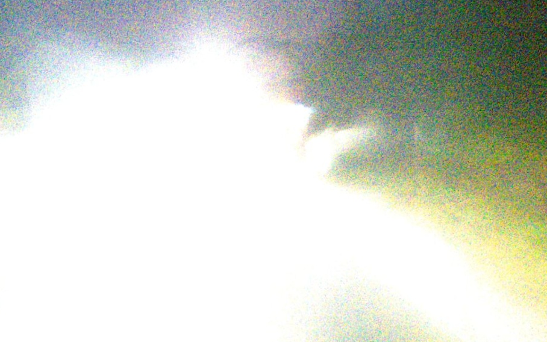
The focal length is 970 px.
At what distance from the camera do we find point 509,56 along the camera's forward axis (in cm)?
1957

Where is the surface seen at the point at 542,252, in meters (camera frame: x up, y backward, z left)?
(-0.68, -8.60, -2.36)

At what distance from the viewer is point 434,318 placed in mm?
7659

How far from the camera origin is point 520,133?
64.6 ft

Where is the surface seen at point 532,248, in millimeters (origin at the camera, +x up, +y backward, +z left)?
(-679, -9060, -2399)

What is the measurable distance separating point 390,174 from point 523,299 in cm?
1386

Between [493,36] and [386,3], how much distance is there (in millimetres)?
9987

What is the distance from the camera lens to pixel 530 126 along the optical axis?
61.3 ft

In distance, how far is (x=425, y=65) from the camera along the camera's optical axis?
28471 mm

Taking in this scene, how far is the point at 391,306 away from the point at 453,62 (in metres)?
15.7

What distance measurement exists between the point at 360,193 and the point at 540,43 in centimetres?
417

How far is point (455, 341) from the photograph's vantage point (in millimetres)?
6906

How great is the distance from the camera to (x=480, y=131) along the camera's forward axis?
22.8 metres

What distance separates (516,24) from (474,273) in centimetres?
1074

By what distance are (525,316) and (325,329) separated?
1470 millimetres

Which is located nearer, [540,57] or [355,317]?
[355,317]

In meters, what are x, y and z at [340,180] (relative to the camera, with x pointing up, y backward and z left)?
(-0.19, -21.84, -1.51)

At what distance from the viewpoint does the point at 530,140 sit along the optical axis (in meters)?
19.0

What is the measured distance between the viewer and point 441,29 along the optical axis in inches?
884
